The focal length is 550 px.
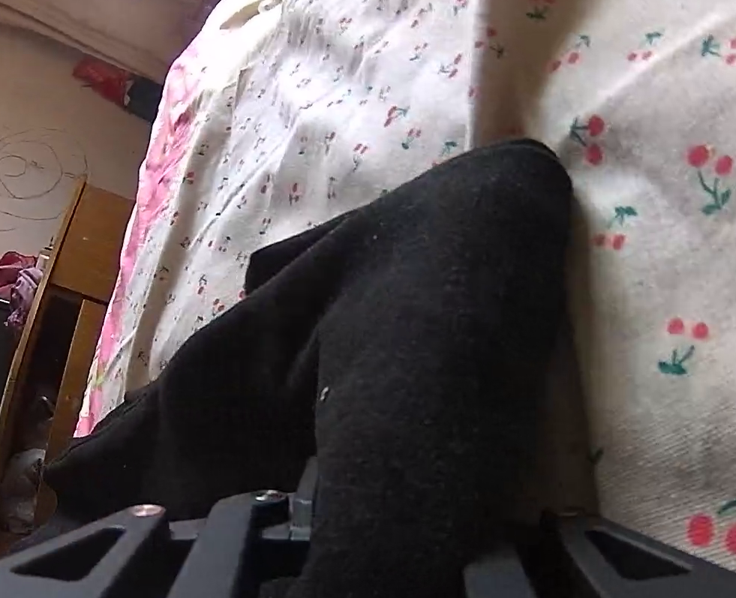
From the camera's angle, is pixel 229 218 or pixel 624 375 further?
pixel 229 218

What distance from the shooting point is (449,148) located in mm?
184

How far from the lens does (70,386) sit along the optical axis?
1.18 metres

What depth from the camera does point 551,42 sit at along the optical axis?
0.15 metres

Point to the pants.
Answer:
(419, 299)

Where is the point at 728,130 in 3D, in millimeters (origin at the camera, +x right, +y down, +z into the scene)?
(77, -37, 97)

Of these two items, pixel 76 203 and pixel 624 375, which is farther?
pixel 76 203

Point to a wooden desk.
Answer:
(58, 314)

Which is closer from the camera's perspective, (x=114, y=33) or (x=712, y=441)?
(x=712, y=441)

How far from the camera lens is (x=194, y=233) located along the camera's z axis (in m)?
0.44

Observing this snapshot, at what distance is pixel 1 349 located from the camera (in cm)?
141.2

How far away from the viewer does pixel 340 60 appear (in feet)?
1.02

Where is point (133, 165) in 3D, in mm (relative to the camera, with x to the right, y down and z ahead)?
(-979, -575, 2164)

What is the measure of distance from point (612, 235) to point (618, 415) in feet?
0.14

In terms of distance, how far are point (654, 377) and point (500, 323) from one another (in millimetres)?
35

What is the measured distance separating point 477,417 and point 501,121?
4.20 inches

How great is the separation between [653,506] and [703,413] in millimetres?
20

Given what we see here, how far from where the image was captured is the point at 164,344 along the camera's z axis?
1.252ft

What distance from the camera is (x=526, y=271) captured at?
0.348 feet
